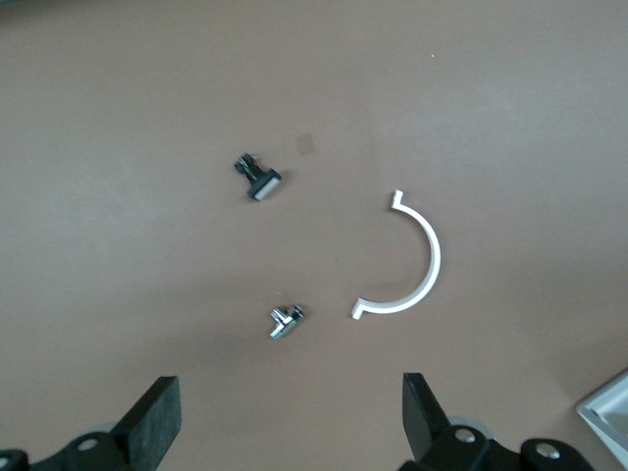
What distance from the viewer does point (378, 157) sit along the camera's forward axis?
544mm

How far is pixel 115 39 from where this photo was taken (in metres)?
0.548

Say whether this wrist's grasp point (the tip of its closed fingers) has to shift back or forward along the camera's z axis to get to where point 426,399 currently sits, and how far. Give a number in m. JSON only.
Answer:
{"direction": "back", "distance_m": 0.039}

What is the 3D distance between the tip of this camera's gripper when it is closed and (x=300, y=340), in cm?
42.4

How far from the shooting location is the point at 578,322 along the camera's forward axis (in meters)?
0.550

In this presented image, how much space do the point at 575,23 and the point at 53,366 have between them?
0.926 m

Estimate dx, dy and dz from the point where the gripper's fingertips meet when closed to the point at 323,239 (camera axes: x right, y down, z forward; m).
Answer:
(0.020, -0.062, 0.397)

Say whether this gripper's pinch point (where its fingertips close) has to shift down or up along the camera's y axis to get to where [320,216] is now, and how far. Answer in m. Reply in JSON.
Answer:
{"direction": "up", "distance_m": 0.097}

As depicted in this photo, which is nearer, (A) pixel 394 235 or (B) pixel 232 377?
(A) pixel 394 235

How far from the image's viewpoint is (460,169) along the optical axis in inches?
21.20

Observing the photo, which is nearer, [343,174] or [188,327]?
[343,174]

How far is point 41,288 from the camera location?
1.956 feet

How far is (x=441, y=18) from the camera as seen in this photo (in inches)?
20.45

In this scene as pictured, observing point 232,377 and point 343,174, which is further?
point 232,377

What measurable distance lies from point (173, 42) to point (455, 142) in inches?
16.90

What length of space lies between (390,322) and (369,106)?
315 millimetres

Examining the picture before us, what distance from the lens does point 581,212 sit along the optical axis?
0.534 meters

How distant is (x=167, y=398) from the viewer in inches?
5.44

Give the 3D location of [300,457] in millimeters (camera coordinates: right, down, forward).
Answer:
(-26, 345, 598)

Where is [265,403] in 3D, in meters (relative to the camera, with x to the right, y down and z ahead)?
(-0.081, 0.256, 0.592)

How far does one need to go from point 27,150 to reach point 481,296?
2.348 ft

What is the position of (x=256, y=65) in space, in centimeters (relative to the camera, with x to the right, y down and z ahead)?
(-8.6, -24.9, 54.0)

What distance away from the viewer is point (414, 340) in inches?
22.35

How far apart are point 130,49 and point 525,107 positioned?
57.0cm

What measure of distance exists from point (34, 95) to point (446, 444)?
70.5 cm
